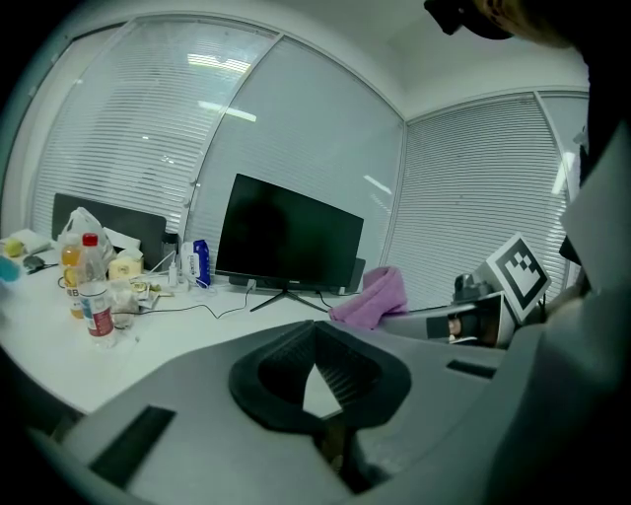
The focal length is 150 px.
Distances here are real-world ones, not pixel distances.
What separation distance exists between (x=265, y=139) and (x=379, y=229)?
0.938 metres

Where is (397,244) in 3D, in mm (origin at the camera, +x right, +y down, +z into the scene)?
(634, -58, 1080)

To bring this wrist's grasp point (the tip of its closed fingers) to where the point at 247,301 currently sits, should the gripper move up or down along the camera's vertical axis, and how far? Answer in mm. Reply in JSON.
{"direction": "down", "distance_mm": 145}

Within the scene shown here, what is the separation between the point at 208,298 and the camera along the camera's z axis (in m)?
0.472

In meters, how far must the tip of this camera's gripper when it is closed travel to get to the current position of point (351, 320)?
0.028

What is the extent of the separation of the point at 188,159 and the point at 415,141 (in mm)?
1639

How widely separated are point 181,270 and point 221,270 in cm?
22.4

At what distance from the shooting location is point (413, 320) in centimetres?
11.5

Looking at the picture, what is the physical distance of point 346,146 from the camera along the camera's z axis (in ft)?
2.685

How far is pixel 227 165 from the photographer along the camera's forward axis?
549 millimetres

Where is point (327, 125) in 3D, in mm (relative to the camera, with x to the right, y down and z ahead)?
(67, -750, 733)

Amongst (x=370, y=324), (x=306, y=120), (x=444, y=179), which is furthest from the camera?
(x=444, y=179)

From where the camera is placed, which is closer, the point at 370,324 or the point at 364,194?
the point at 370,324

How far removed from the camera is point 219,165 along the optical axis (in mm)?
532

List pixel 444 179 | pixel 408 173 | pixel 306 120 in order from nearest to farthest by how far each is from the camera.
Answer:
pixel 306 120 → pixel 444 179 → pixel 408 173

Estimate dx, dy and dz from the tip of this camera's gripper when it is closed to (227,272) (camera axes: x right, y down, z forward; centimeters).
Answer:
(-32.6, 2.2, 37.4)

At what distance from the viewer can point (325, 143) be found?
2.460 ft

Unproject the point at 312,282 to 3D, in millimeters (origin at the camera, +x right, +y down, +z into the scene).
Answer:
(-20, 138, 654)

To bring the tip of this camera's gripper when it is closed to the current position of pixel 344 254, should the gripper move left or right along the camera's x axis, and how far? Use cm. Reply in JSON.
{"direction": "right", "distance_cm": 12.9}

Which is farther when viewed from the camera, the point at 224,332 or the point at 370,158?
the point at 370,158

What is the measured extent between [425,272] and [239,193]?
1145 millimetres

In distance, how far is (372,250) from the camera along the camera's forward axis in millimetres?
1070

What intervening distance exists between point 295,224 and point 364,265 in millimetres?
649

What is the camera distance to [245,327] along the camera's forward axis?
40.0cm

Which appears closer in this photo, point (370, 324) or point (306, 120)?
point (370, 324)

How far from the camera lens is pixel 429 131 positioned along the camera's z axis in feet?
2.947

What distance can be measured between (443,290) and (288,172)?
1.148m
